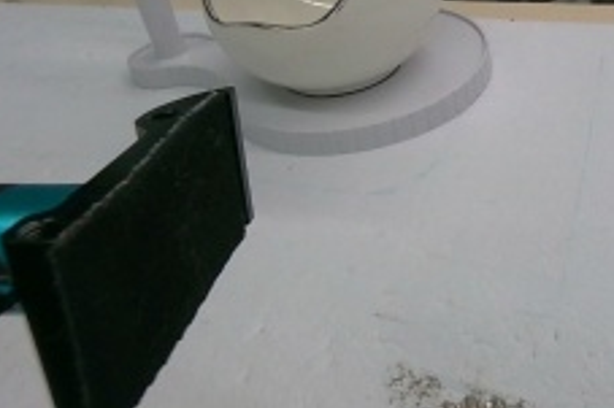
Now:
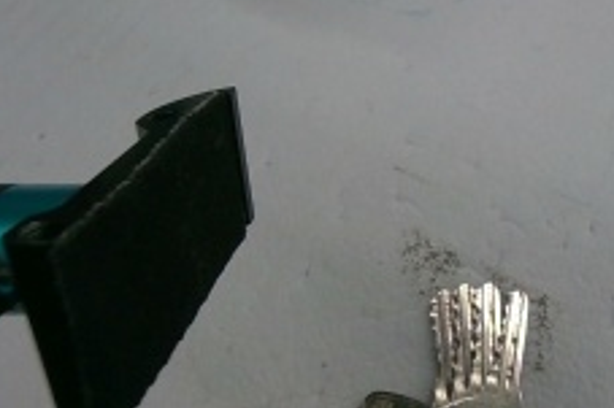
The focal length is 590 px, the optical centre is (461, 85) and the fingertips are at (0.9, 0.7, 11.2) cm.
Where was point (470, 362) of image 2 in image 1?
out of view
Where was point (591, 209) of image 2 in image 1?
[552, 320]
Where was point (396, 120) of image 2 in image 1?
[373, 276]
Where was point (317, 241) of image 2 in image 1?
[310, 388]
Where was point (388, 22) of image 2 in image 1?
[361, 202]
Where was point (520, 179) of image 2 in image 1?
[487, 306]
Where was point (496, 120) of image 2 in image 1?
[460, 262]
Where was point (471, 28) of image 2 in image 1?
[432, 195]
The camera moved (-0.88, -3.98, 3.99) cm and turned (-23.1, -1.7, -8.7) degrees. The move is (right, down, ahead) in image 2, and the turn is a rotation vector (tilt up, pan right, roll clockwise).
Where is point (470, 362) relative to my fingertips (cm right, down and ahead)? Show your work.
Same point in image 1: out of view, so can't triangulate
Depth by eye ~ 16.0 cm
Right of the camera = (x - centre x) * depth / focal length = (470 - 461) * 16.0 / 590 = 0.2 cm
Down from the camera = (y - centre y) * depth / focal length = (362 - 85) * 16.0 / 590 = 7.5 cm
From the fingertips = (right, down, depth) - fingertips = (0.2, 7.5, 16.0) - (0.9, 0.7, 11.2) = (-0.7, 6.8, 4.8) cm
Between the fingers? no
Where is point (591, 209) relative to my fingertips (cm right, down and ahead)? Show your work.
Same point in image 1: (552, 320)
Lens distortion: small
With the camera's turn undone = (552, 320) rotated by (23.1, 1.7, 8.7) degrees = (546, 83)
Disparity in y = 83 - 209 = -126 px
Pixels from centre = 83 - 85 = -2 px
Depth = (focal length * move down - pixels from centre * move ahead) / disparity = (590 * (-3.98) - (-2) * 3.99) / (-126) = (-2348.2 - (-7.98)) / (-126) = -2340.22 / (-126) = 18.6 cm
Right of the camera = (x - centre x) * depth / focal length = (591 - 461) * 18.6 / 590 = 4.1 cm
Down from the camera = (y - centre y) * depth / focal length = (209 - 85) * 18.6 / 590 = 3.9 cm
From the fingertips = (right, down, depth) - fingertips = (4.1, 3.9, 18.6) - (0.9, 0.7, 11.2) = (3.2, 3.2, 7.4) cm
Between the fingers? no
